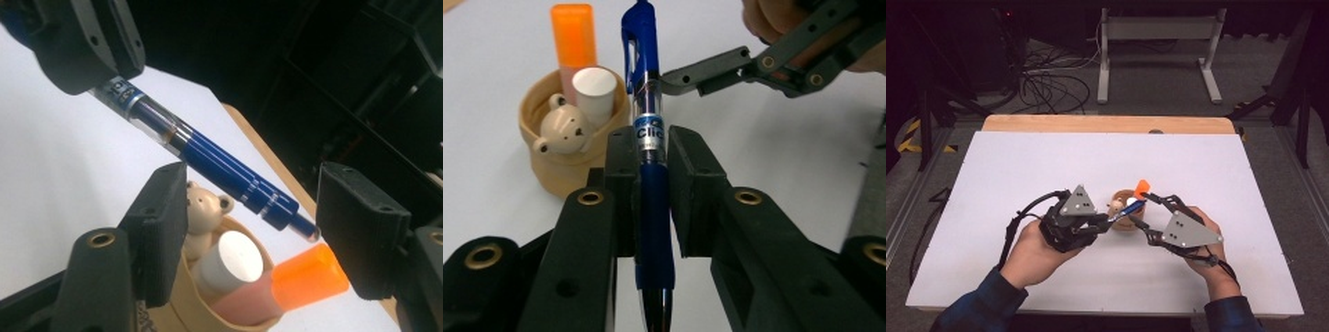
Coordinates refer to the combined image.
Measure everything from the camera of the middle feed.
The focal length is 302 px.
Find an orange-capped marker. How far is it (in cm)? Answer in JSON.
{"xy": [574, 38], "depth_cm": 18.8}
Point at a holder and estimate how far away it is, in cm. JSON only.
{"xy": [565, 169], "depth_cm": 20.3}
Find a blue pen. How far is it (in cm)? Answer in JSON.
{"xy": [648, 131], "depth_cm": 10.0}
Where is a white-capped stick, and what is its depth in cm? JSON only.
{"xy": [594, 94], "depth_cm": 17.7}
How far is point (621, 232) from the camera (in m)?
0.083
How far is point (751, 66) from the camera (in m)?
0.136
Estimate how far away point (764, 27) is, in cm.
18.9
